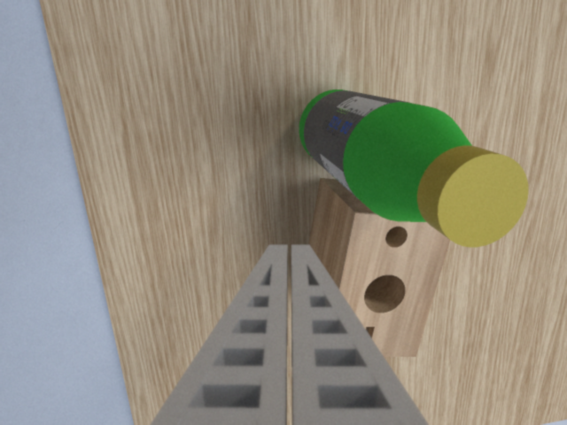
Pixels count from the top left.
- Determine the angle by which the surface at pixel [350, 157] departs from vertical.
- 0°
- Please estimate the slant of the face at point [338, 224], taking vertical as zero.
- 0°
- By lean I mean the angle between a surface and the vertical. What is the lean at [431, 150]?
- 20°
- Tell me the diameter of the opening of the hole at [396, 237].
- 1.3 centimeters
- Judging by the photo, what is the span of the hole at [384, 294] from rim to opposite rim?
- 2.5 centimeters
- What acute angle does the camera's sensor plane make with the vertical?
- 68°
